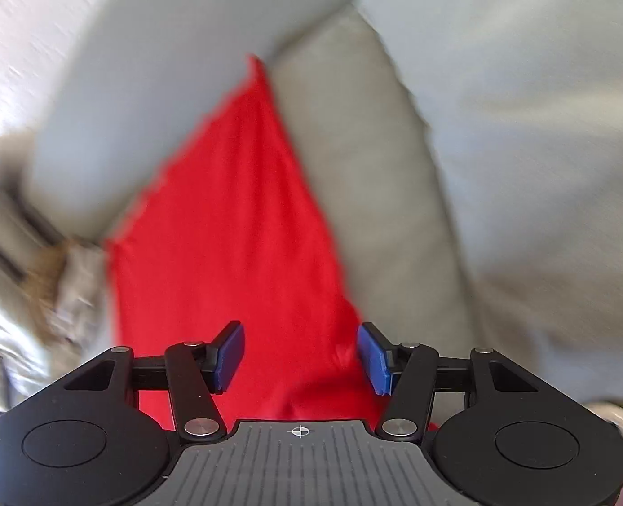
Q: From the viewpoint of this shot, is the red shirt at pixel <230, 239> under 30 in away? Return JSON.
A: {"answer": true}
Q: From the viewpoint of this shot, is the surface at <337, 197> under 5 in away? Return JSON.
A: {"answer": false}
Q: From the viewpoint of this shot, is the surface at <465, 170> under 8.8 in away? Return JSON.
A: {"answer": true}
